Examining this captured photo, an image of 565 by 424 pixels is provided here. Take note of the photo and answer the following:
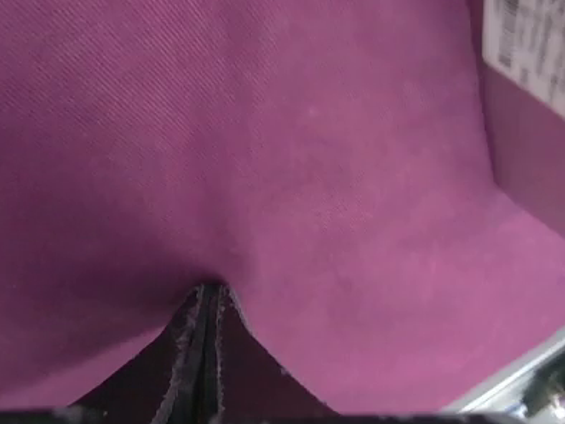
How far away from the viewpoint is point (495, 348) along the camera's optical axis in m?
0.312

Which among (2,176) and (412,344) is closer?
(2,176)

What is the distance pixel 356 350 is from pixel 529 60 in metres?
0.128

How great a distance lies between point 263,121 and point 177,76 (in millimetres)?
24

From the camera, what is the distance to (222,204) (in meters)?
0.129

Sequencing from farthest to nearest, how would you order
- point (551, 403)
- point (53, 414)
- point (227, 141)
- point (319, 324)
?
point (551, 403) > point (319, 324) > point (227, 141) > point (53, 414)

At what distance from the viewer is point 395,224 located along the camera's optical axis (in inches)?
6.92

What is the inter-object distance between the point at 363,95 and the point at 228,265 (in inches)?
2.12

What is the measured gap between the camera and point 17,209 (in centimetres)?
10.0

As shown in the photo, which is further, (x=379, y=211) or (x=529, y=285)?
(x=529, y=285)

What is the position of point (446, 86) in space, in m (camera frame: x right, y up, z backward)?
(0.043, 0.033, -0.148)

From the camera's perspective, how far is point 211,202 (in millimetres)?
127

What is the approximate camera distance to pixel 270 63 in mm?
112

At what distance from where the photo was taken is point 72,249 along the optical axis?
0.113 metres

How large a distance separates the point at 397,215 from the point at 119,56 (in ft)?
0.345

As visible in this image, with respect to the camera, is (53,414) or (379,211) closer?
(53,414)

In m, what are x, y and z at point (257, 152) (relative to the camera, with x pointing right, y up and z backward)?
(-0.006, 0.013, -0.125)

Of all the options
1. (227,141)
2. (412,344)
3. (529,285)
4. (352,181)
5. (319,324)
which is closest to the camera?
(227,141)

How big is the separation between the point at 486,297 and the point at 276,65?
0.606ft

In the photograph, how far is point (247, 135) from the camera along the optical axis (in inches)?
4.74

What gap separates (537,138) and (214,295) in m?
0.090

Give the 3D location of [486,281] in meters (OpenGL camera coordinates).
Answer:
(0.087, -0.030, -0.245)

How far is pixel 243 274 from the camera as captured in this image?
149mm
